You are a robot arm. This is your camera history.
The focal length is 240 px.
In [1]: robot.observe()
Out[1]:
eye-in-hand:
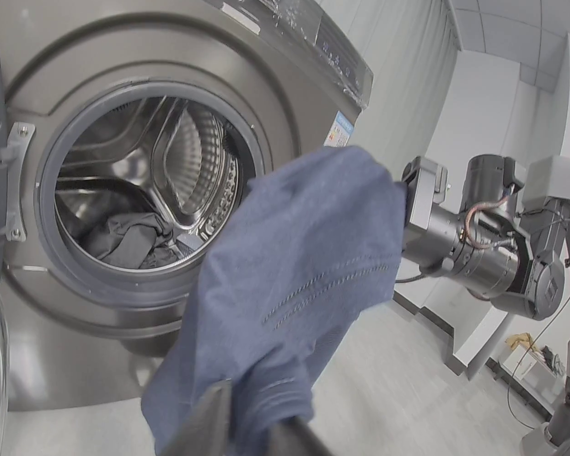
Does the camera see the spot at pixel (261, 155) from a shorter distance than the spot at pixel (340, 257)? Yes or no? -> No
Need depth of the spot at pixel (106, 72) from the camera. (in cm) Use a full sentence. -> The distance between the camera and the spot at pixel (106, 72) comes out to 18.1 centimeters.
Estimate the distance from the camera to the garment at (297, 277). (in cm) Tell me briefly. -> The depth of the garment at (297, 277) is 12.2 centimeters.
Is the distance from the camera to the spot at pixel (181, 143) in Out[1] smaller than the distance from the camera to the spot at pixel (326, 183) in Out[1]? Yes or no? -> No
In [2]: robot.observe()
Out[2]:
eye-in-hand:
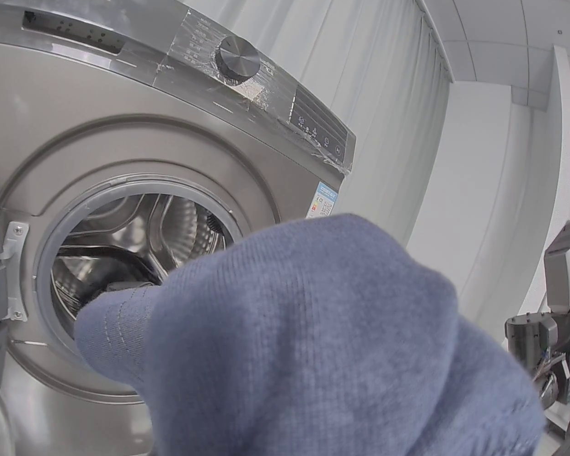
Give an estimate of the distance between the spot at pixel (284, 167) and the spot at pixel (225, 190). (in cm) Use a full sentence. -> The real-world distance between the spot at pixel (284, 167) and the spot at pixel (225, 190) is approximately 10.2 centimeters.
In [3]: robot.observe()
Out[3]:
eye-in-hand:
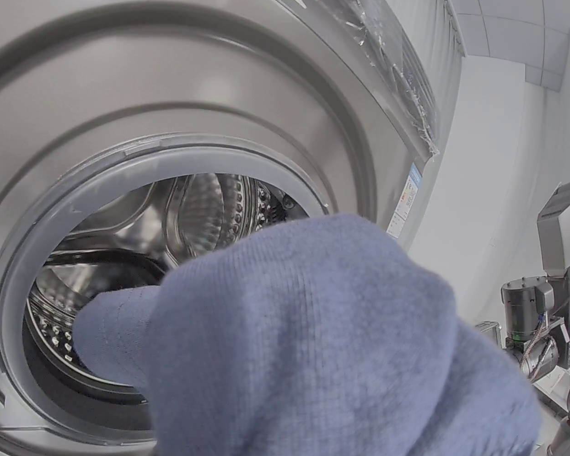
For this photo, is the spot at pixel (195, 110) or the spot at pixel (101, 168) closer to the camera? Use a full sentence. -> Comparing the spot at pixel (195, 110) with the spot at pixel (101, 168), the nearer to the camera is the spot at pixel (101, 168).
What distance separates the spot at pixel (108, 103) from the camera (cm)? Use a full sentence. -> The spot at pixel (108, 103) appears at a camera distance of 8.6 centimeters.
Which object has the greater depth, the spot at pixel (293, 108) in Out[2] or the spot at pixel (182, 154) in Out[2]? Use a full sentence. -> Of the two, the spot at pixel (293, 108) in Out[2] and the spot at pixel (182, 154) in Out[2], the farther is the spot at pixel (293, 108) in Out[2].
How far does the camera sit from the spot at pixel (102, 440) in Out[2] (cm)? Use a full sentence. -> Along the camera's viewing axis, the spot at pixel (102, 440) in Out[2] is 25.9 centimeters out.
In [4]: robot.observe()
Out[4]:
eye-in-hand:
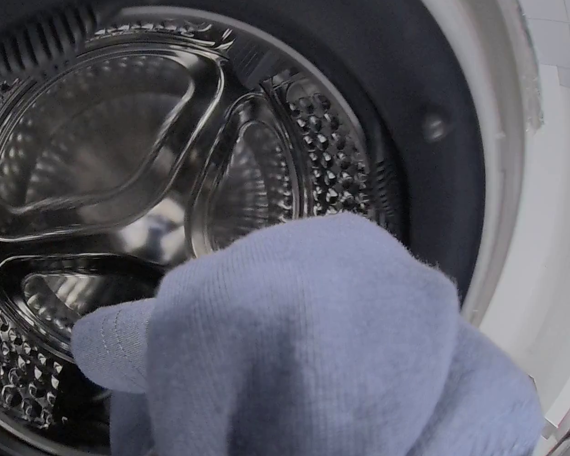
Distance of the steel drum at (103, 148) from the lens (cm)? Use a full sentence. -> The estimated depth of the steel drum at (103, 148) from the camera is 23.0 centimeters.
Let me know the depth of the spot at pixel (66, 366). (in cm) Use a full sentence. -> The range from the camera to the spot at pixel (66, 366) is 19.8 centimeters.
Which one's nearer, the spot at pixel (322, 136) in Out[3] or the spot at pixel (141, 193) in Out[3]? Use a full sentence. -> Between the spot at pixel (141, 193) in Out[3] and the spot at pixel (322, 136) in Out[3], the nearer to the camera turns out to be the spot at pixel (322, 136) in Out[3].
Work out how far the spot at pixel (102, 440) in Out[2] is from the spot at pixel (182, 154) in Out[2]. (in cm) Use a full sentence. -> The spot at pixel (102, 440) in Out[2] and the spot at pixel (182, 154) in Out[2] are 55.8 centimeters apart.
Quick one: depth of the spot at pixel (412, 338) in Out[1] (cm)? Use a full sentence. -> The range from the camera to the spot at pixel (412, 338) in Out[1] is 158.5 centimeters.
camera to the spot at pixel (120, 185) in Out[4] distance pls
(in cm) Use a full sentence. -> In camera coordinates, the spot at pixel (120, 185) in Out[4] has a depth of 24.6 centimeters.
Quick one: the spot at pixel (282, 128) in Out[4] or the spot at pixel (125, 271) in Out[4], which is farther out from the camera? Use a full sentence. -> Looking at the spot at pixel (125, 271) in Out[4] and the spot at pixel (282, 128) in Out[4], the one further back is the spot at pixel (282, 128) in Out[4].
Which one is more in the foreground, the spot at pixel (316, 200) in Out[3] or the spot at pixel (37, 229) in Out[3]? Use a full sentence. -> Comparing the spot at pixel (316, 200) in Out[3] and the spot at pixel (37, 229) in Out[3], the smaller distance from the camera belongs to the spot at pixel (37, 229) in Out[3].
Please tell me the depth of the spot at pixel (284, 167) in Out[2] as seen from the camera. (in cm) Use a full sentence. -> The estimated depth of the spot at pixel (284, 167) in Out[2] from the camera is 37.6 centimeters.
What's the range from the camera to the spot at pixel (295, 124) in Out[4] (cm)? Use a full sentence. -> The depth at the spot at pixel (295, 124) in Out[4] is 35.8 centimeters.
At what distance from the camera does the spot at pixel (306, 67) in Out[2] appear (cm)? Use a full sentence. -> The distance between the lens and the spot at pixel (306, 67) in Out[2] is 99.6 centimeters.
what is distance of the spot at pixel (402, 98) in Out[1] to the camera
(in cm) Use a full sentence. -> In camera coordinates, the spot at pixel (402, 98) in Out[1] has a depth of 160.3 centimeters.
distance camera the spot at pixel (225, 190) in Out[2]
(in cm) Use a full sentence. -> The spot at pixel (225, 190) in Out[2] sits 33.4 centimeters from the camera.
